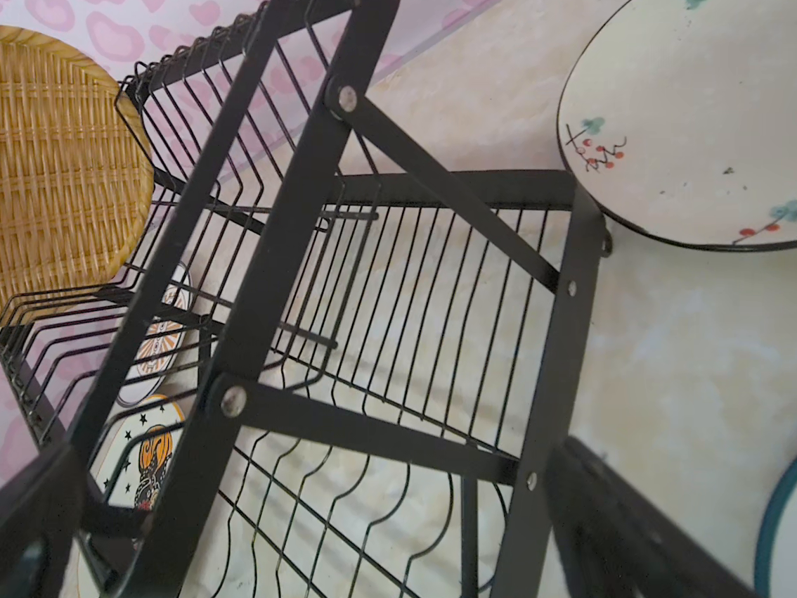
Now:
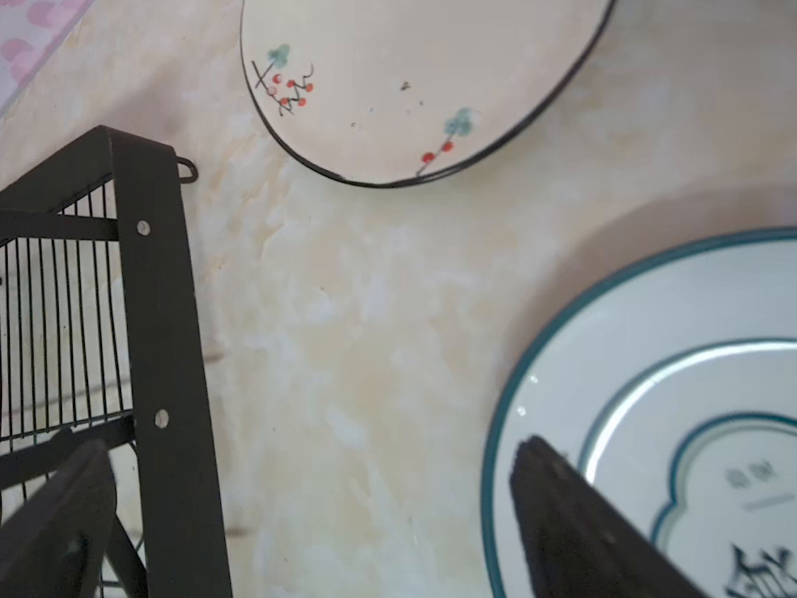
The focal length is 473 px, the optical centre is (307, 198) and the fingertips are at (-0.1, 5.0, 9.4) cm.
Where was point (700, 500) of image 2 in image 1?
out of view
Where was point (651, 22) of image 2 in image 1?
out of view
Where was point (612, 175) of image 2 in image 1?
out of view
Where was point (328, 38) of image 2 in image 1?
[649, 120]
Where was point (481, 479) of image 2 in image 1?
[757, 539]
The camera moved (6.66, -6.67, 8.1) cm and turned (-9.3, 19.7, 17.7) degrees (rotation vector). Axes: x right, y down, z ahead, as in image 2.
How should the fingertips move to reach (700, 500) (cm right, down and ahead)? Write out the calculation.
Match in image 1: out of view, so can't triangulate
Estimated depth ≈ 16.7 cm
Right of the camera ≈ 14.0 cm
Down from the camera ≈ 10.0 cm
Offset = (right, down, depth) - fingertips = (14.0, 10.0, 16.7) - (-0.1, 5.0, 9.4) = (14.1, 5.0, 7.3) cm
Between the fingers? no
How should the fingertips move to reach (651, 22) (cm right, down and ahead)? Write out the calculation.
Match in image 1: out of view, so can't triangulate
Estimated depth ≈ 19.3 cm
Right of the camera ≈ 14.1 cm
Down from the camera ≈ -6.8 cm
Offset = (right, down, depth) - fingertips = (14.1, -6.8, 19.3) - (-0.1, 5.0, 9.4) = (14.2, -11.8, 9.9) cm
Between the fingers? no
